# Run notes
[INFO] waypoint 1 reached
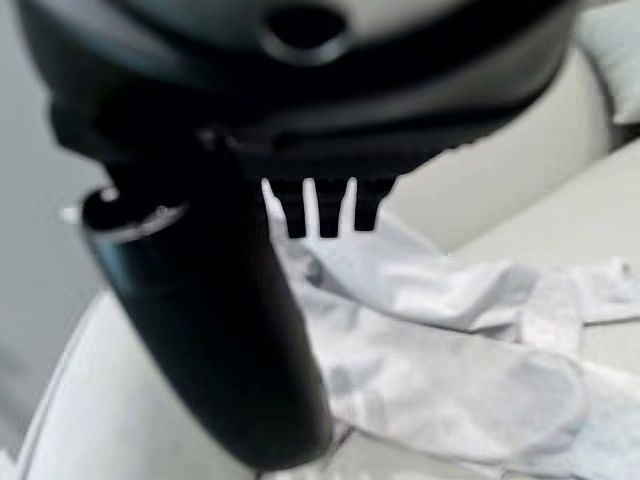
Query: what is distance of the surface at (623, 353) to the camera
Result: 0.192 m
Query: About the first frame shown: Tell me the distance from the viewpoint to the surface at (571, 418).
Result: 0.178 m
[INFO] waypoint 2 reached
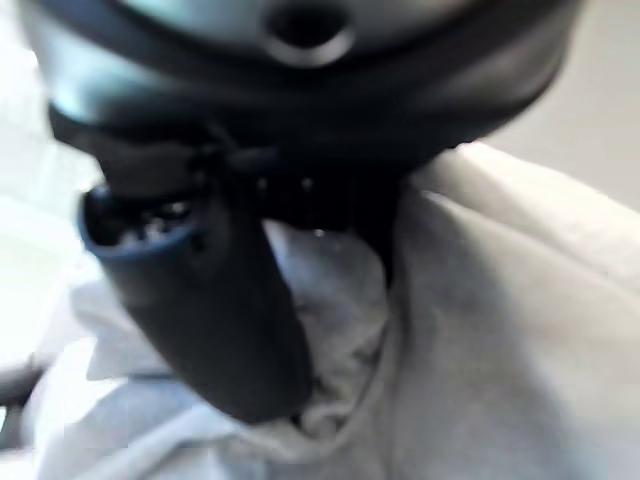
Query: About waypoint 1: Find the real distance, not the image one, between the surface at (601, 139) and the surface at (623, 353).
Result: 0.650 m
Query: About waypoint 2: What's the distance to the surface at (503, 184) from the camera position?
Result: 0.110 m
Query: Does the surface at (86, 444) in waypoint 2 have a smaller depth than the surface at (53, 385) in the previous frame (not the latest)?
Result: yes
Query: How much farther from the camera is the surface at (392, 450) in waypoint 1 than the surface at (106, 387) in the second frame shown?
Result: 0.123 m
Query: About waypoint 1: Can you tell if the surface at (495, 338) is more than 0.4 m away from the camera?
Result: no
